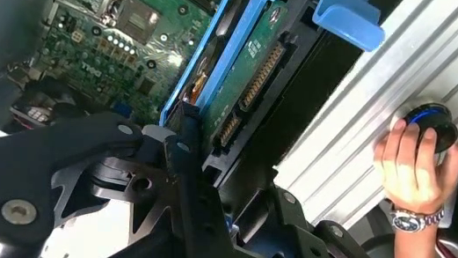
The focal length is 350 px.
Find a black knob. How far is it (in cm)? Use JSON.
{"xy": [431, 114], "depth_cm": 43.5}
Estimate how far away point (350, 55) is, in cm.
10.4
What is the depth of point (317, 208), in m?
0.56
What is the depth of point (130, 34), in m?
0.41
